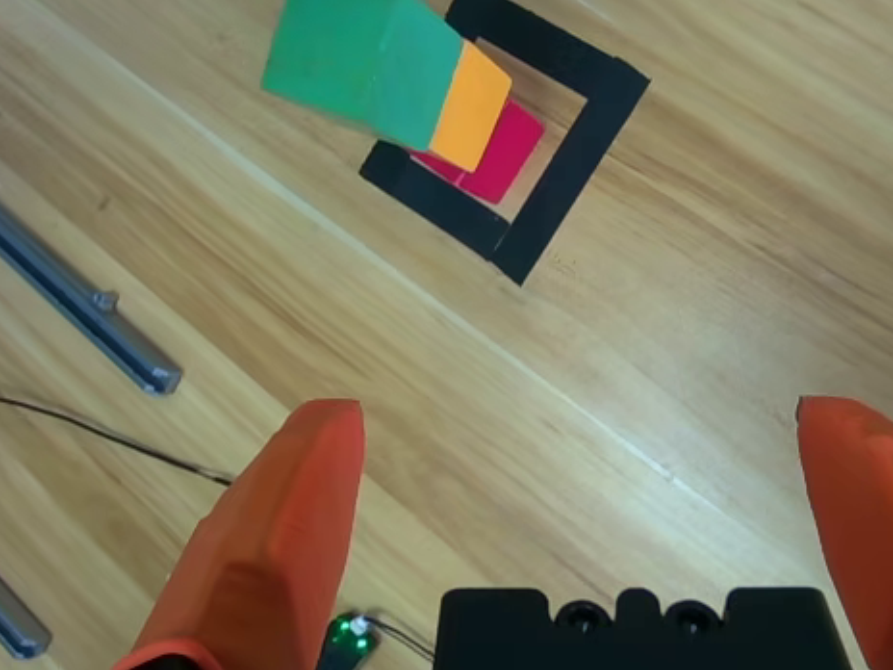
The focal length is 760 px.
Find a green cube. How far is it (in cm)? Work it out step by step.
Pixel: (362, 52)
Edges: (279, 23), (451, 82)
Span in the image = sqrt((451 - 279)^2 + (82 - 23)^2) = 182 px
Real span ≈ 5.6 cm
Depth = focal length * real span / span in the image = 760 * 5.6 / 182 = 23.4 cm
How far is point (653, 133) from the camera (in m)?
0.314
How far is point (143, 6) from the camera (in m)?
0.406
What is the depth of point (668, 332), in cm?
31.4
